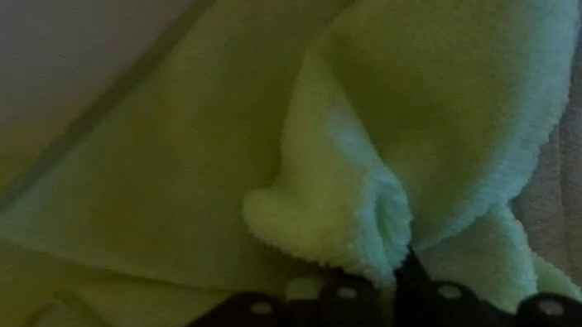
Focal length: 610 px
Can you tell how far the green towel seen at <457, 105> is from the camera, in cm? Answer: Roughly 14.7 cm from the viewpoint.
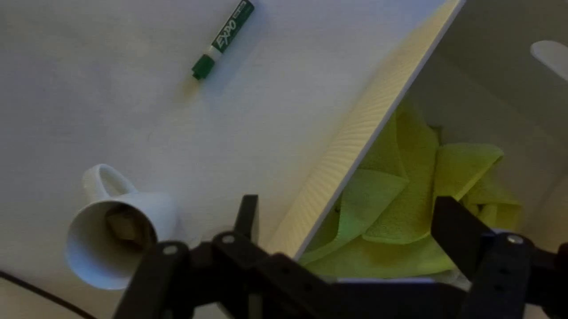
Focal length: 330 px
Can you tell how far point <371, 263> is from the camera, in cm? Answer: Roughly 32.0 cm from the viewpoint.
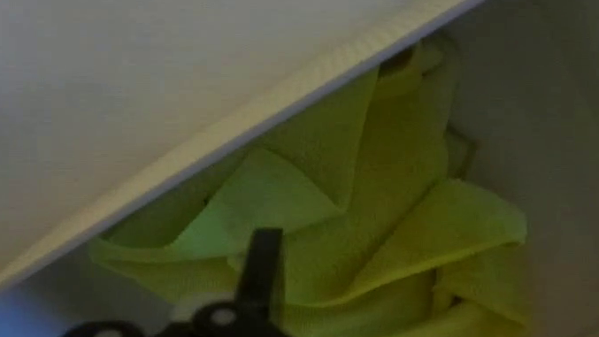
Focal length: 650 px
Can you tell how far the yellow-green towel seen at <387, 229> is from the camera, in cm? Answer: Roughly 37.6 cm from the viewpoint.
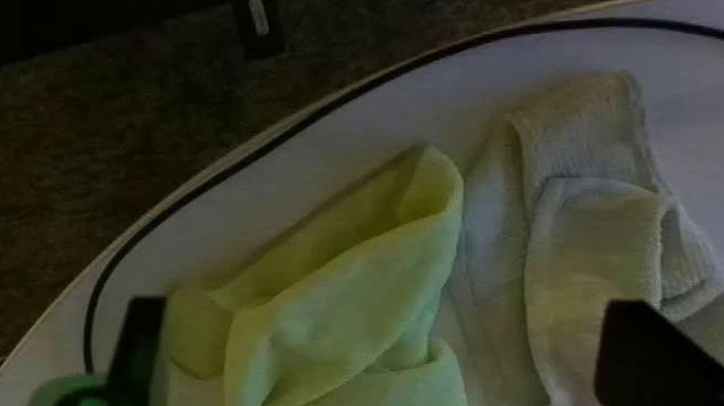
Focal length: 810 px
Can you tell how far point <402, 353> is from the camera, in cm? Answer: Roughly 57.4 cm from the viewpoint.
